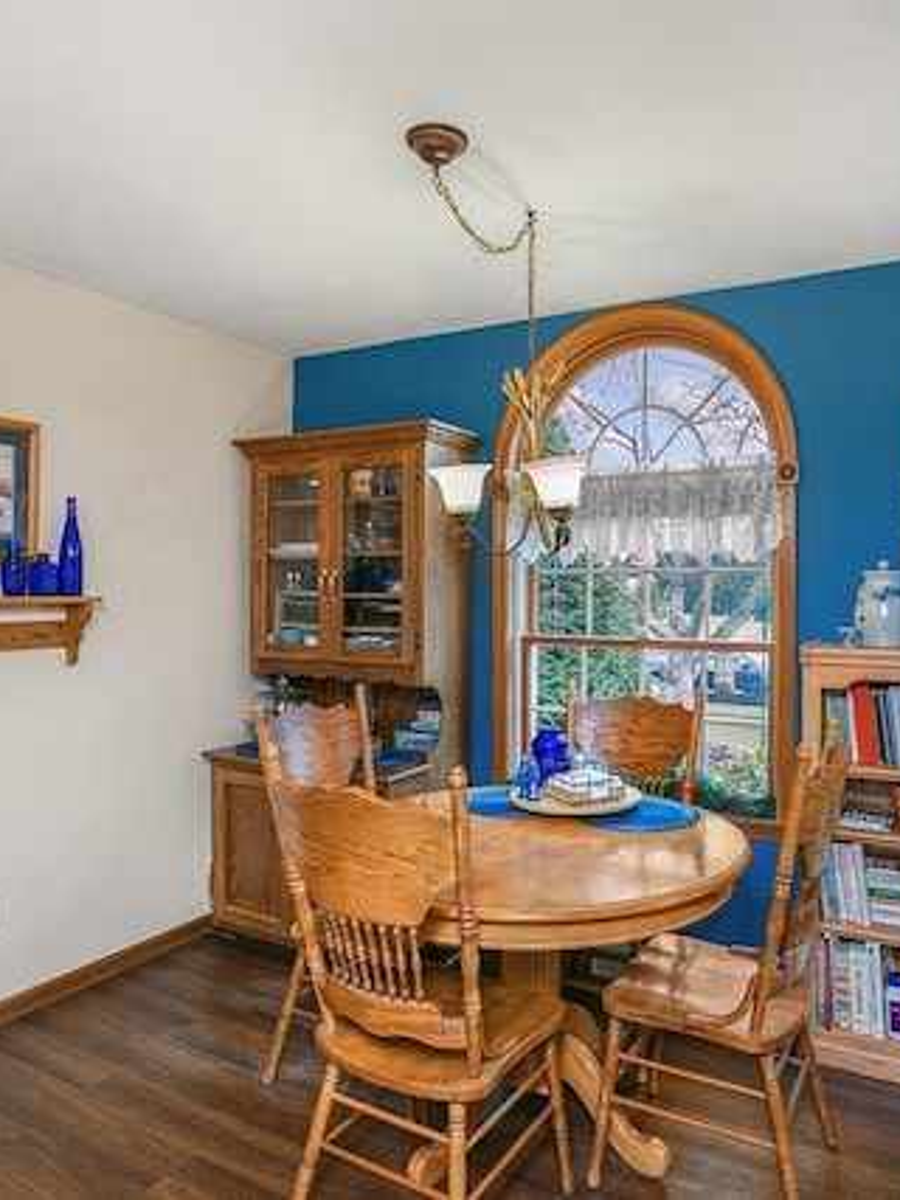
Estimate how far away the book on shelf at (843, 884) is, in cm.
277.1
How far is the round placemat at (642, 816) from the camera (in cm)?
249.1
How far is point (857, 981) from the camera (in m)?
2.758
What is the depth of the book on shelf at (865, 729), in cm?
279.3
